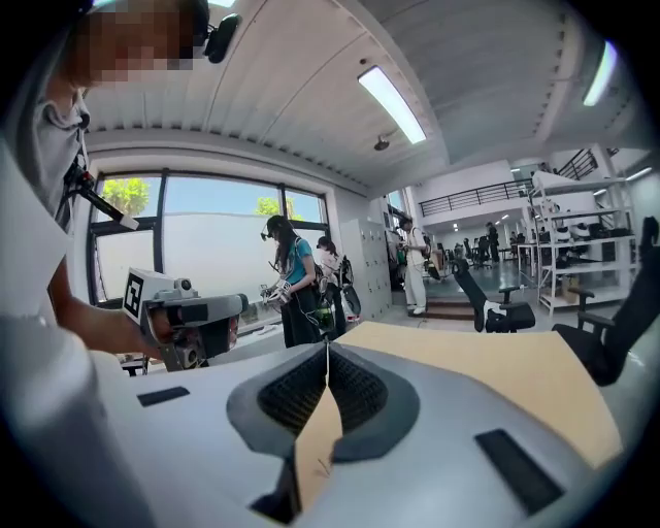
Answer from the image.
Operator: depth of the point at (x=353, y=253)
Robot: around 102 inches
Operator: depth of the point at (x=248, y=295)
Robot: around 79 inches
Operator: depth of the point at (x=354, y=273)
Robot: around 103 inches
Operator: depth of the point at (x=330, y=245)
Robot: around 87 inches
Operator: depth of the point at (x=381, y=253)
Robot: around 111 inches
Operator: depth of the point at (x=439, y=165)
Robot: around 86 inches
